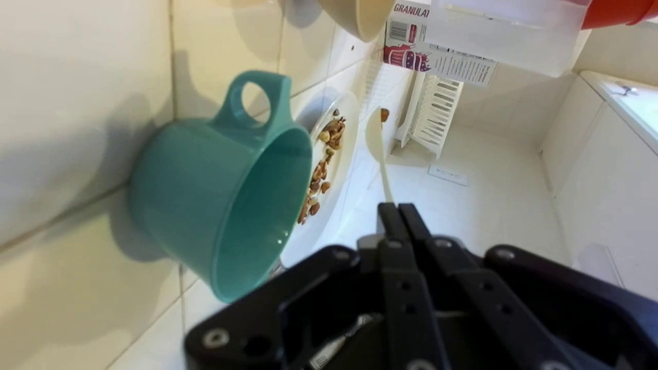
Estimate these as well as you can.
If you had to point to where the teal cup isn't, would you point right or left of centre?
right
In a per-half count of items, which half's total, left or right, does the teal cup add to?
left
